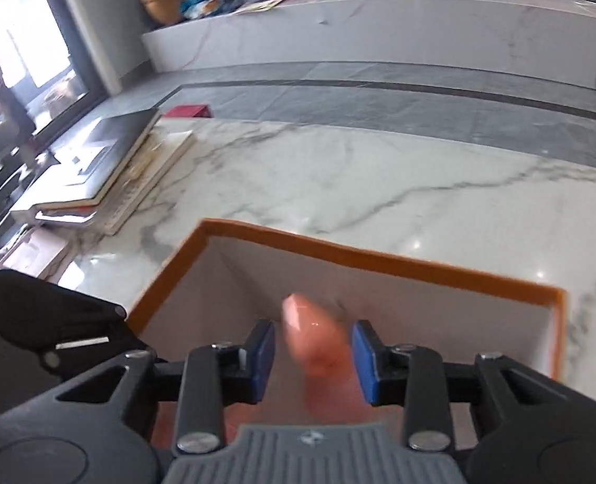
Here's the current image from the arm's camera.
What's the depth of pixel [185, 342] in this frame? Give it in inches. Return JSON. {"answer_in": 9.4}
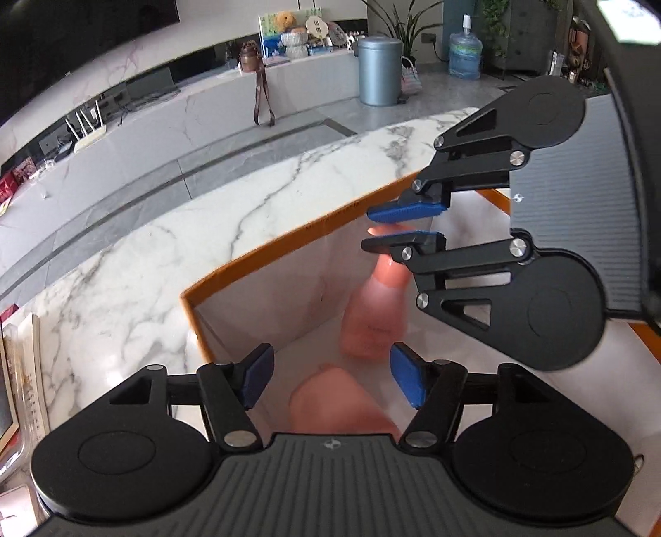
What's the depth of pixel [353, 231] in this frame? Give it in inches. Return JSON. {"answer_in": 8.1}
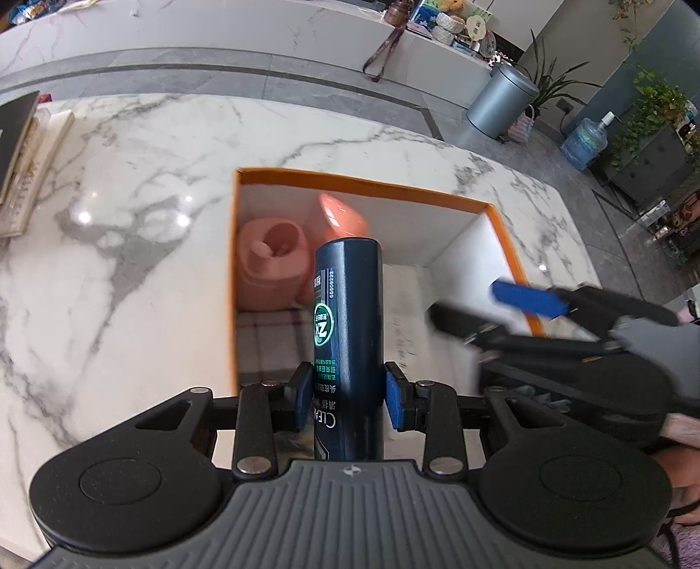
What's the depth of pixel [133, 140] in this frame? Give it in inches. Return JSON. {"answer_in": 11.5}
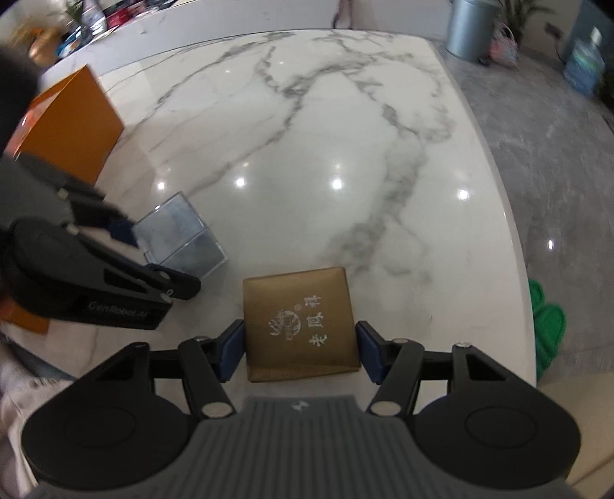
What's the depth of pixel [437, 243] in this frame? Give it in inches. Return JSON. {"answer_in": 7.7}
